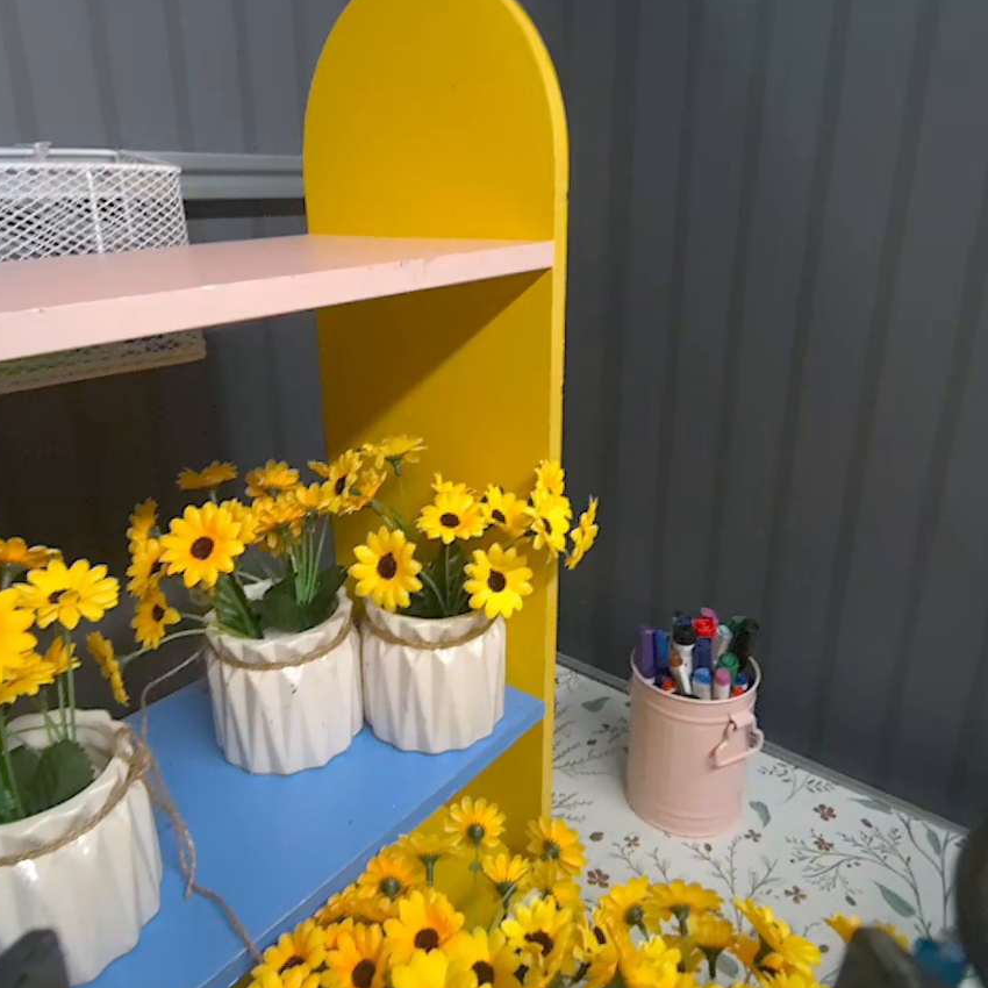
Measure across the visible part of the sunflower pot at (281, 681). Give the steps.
Real size ≈ 8.5 cm
Opposite edges: (211, 701), (360, 677)
Size in pixels = √((360 − 211)² + (701 − 677)²) = 151 px
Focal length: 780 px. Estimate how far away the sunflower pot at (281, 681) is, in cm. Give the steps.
Depth = focal length × real size ÷ size in pixels = 780 × 8.5 ÷ 151 = 43.9 cm
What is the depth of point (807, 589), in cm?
69.4
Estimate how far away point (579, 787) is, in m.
0.649
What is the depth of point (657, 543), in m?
0.786
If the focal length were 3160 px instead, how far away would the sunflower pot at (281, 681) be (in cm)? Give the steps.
Depth = focal length × real size ÷ size in pixels = 3160 × 8.5 ÷ 151 = 177.9 cm
